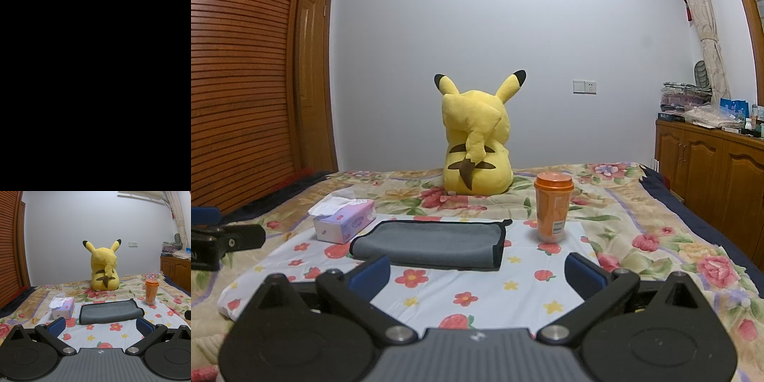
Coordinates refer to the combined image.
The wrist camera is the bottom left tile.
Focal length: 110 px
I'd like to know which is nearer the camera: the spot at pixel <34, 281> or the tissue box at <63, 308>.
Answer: tissue box at <63, 308>
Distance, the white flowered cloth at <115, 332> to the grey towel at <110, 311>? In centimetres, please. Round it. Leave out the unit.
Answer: 14
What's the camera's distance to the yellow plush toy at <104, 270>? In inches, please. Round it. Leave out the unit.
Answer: 33
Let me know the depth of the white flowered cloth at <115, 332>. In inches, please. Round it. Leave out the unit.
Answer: 15
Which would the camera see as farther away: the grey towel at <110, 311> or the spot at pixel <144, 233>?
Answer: spot at pixel <144, 233>
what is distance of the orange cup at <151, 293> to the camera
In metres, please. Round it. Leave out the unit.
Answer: 0.55
